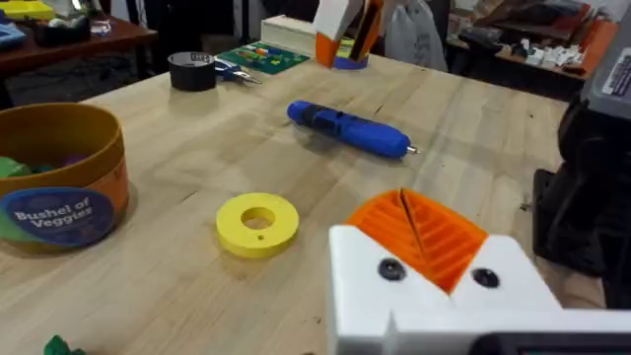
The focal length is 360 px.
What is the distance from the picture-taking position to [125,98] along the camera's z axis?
628 millimetres

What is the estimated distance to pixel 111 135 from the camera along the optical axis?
0.382 meters

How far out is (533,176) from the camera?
0.545 metres

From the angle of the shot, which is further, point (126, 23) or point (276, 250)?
point (126, 23)

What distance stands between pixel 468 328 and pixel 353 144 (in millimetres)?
483

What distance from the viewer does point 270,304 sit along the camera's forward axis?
32.2cm

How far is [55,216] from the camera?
31.1cm

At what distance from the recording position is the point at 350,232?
12.8 cm

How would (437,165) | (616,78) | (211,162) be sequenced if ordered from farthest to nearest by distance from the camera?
(437,165), (211,162), (616,78)

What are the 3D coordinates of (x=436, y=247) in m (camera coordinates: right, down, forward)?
(0.044, 0.024, 0.129)

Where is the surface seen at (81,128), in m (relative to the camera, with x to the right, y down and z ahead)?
(-0.255, -0.058, 0.396)

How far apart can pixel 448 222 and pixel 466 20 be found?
2.047m

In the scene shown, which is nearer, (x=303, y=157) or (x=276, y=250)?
(x=276, y=250)

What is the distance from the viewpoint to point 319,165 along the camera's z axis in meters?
0.515

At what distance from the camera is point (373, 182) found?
0.491m

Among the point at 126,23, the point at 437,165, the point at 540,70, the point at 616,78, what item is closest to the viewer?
the point at 616,78

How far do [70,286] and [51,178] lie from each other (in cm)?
9.9

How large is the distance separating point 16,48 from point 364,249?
134.8 cm

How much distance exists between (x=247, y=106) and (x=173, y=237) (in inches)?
13.15

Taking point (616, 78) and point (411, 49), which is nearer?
point (616, 78)

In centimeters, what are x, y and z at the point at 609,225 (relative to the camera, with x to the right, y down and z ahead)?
(35.2, 5.2, 42.5)

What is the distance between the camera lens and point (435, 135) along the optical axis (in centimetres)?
62.5

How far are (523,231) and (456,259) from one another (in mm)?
382
